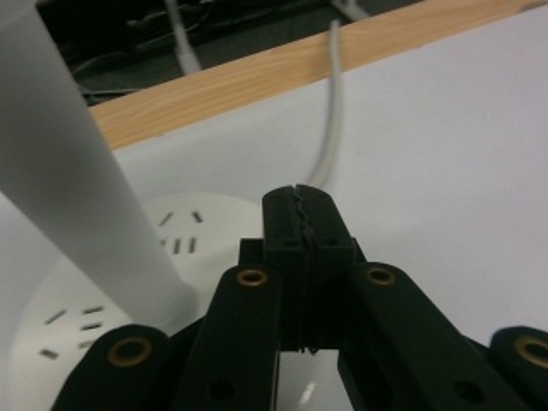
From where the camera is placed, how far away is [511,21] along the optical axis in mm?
289

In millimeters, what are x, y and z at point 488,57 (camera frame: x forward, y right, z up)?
(264, 150, 103)

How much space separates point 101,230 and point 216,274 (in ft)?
0.202

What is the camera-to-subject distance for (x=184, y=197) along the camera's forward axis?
0.165 m

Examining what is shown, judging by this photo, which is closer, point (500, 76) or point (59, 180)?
point (59, 180)

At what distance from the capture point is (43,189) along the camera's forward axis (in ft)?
0.227

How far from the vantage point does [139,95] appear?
0.313 m

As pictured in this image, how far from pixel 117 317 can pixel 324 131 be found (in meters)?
0.158

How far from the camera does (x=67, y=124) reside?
0.065m

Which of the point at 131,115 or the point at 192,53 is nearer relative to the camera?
the point at 131,115

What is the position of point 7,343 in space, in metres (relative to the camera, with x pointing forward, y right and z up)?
(0.161, -0.120, -0.062)

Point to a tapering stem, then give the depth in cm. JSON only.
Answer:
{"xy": [40, 146], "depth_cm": 6.3}

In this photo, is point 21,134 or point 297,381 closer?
point 21,134

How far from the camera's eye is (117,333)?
0.059 metres

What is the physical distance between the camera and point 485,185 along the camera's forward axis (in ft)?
0.634

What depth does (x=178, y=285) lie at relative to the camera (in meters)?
0.118

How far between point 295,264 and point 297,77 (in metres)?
0.255

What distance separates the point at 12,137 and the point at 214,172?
0.517 ft
